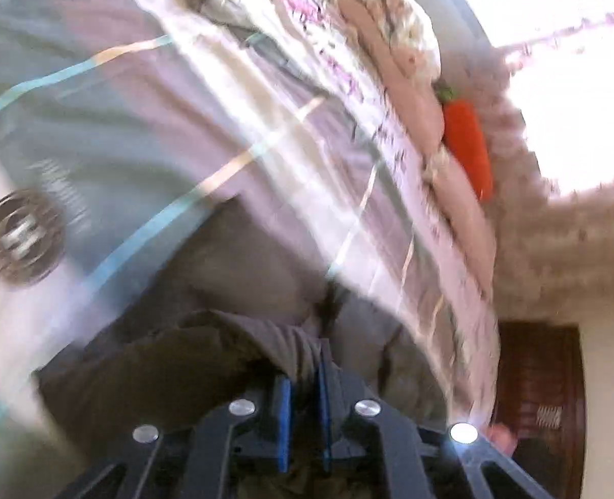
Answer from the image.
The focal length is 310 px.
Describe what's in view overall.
A tilted, blurry view of a bed with a striped, patterned cover and a dark piece of fabric lying near the gripper. Pinkish cushions and a red-orange item line the far side, with a bright window behind them. A dark brown wooden-looking piece stands at the right.
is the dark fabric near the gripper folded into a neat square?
No, it's spread out and rumpled.
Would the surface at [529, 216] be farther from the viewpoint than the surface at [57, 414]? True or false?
True
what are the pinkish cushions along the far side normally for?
They're for resting or leaning on comfortably.
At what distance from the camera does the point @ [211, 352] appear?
Depth: 12.2 centimetres.
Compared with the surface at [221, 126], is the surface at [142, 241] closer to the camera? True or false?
True
